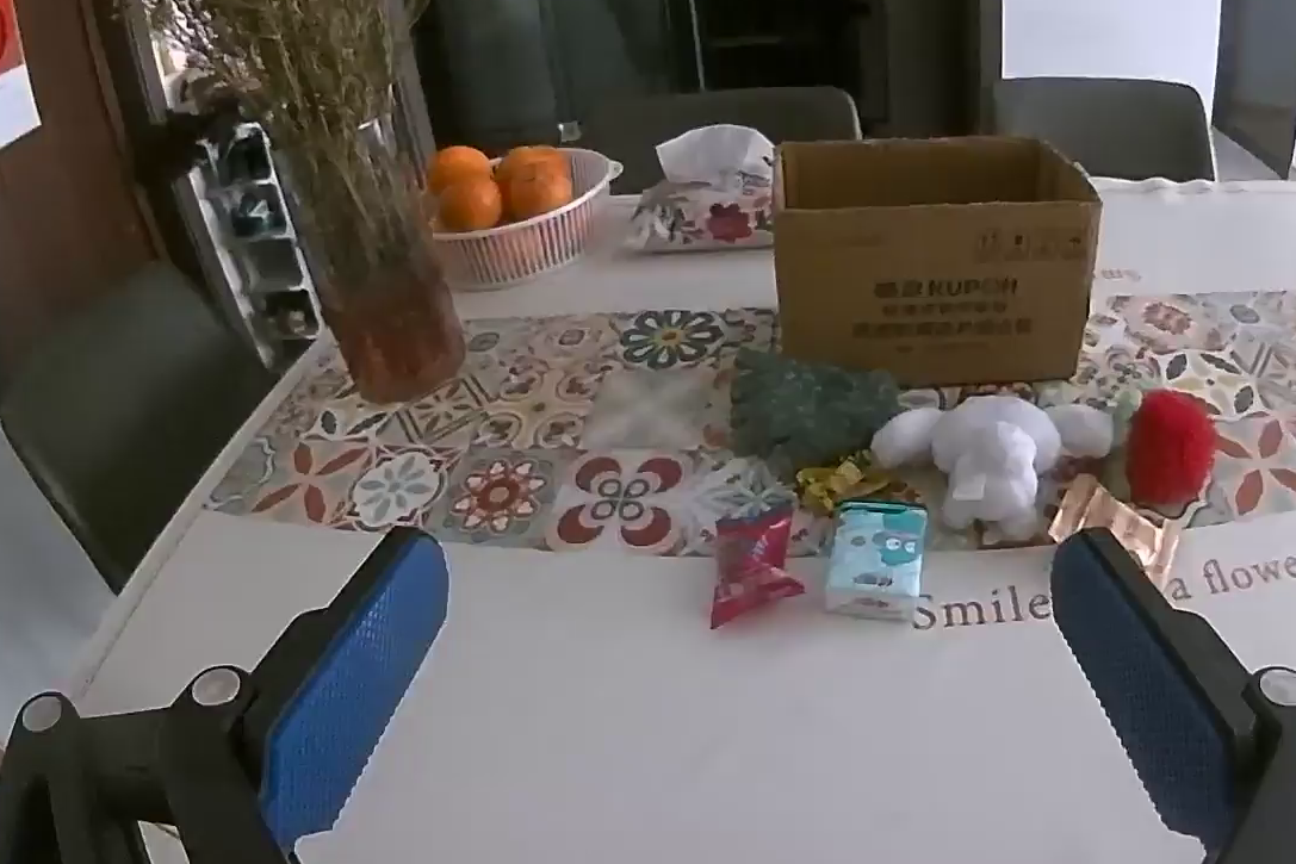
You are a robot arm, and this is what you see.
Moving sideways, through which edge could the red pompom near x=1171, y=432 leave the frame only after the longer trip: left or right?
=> Left
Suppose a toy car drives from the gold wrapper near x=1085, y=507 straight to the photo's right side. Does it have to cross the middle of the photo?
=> No
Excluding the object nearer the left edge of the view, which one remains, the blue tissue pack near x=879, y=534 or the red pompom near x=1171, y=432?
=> The red pompom
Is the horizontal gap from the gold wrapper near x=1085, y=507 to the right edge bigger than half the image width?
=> No
